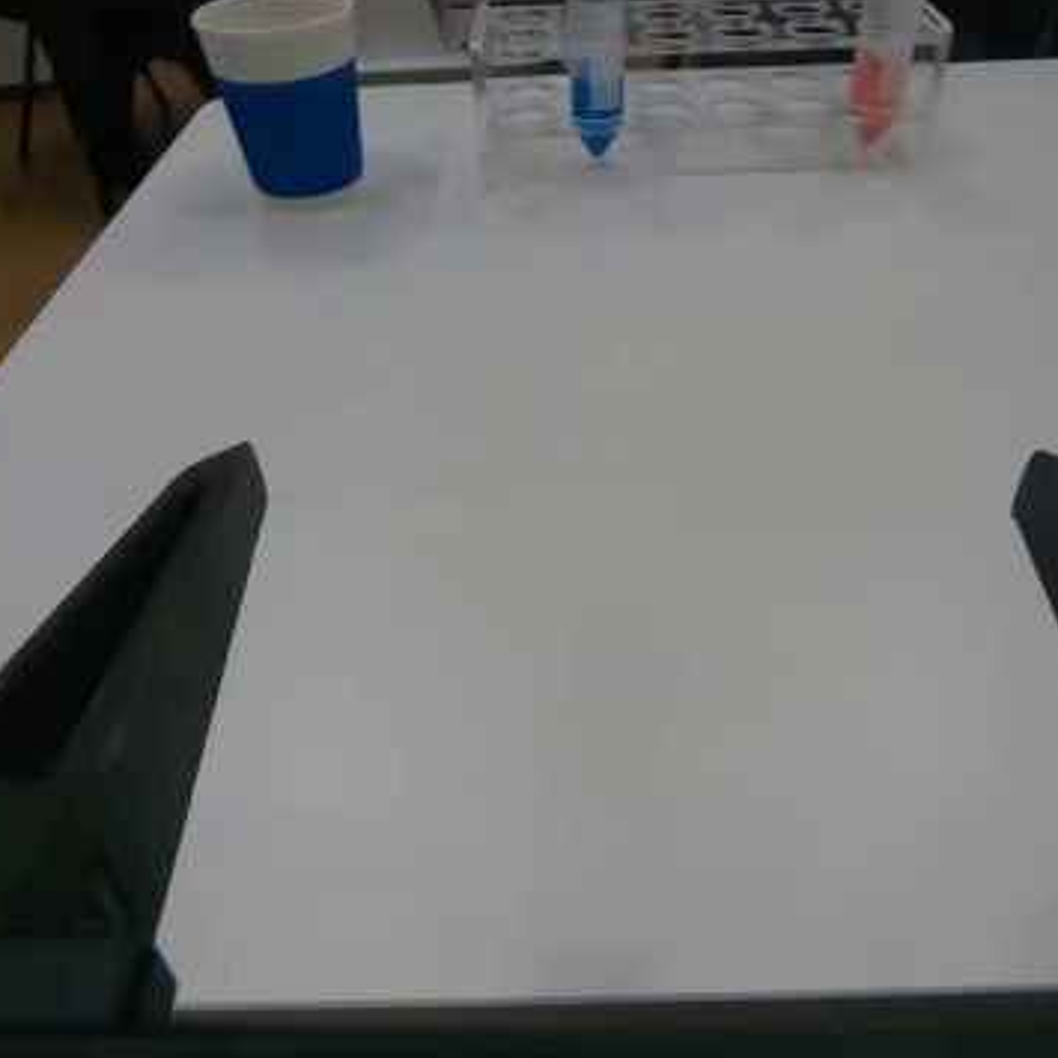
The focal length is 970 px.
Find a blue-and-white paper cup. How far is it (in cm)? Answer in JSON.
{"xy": [305, 75], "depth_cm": 45.6}
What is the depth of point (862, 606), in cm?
28.8
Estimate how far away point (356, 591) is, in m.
0.302
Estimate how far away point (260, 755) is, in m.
0.259
